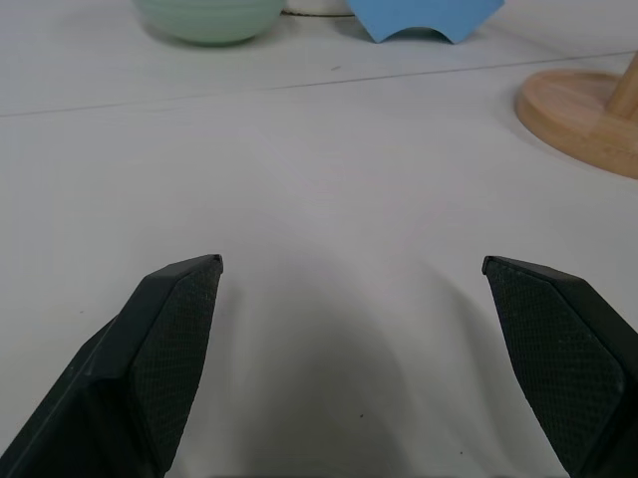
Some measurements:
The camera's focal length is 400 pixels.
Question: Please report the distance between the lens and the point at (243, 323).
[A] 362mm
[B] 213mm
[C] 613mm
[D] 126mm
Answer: [D]

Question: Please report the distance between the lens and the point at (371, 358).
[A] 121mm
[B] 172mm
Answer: [A]

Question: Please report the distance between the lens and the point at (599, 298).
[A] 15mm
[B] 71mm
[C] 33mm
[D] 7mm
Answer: [B]

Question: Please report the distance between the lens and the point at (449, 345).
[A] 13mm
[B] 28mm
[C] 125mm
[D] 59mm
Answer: [C]

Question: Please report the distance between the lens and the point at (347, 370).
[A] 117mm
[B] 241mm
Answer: [A]

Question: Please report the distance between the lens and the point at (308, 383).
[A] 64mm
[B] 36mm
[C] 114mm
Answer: [C]

